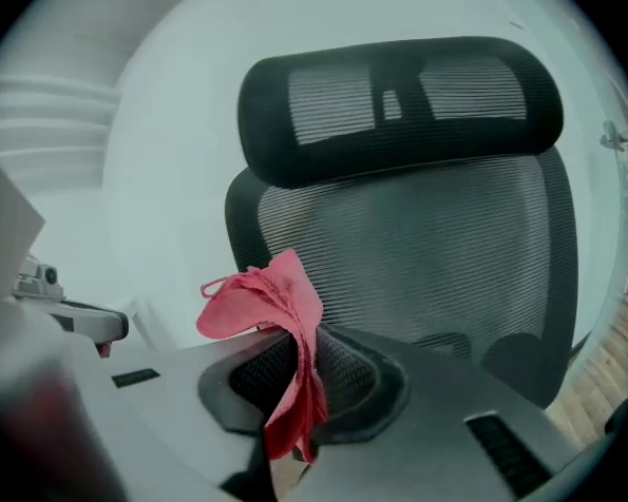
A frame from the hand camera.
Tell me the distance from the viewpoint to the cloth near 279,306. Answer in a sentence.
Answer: The distance from the camera to the cloth near 279,306 is 101 millimetres.
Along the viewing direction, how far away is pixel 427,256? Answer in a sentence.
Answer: The image puts pixel 427,256 at a depth of 141 millimetres.
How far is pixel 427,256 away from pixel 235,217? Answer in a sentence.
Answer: The estimated distance from pixel 235,217 to pixel 427,256 is 233 millimetres.
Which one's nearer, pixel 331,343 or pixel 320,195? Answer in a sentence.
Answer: When pixel 331,343 and pixel 320,195 are compared by distance to the camera, the closer is pixel 331,343.
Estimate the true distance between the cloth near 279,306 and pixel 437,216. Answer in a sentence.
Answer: From the cloth near 279,306 to pixel 437,216 it is 169 millimetres.
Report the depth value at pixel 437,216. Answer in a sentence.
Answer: From the viewpoint of this photo, pixel 437,216 is 138 millimetres away.
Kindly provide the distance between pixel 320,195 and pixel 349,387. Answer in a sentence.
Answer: The actual distance between pixel 320,195 and pixel 349,387 is close to 173 millimetres.
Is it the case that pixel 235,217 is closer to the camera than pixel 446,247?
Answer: no
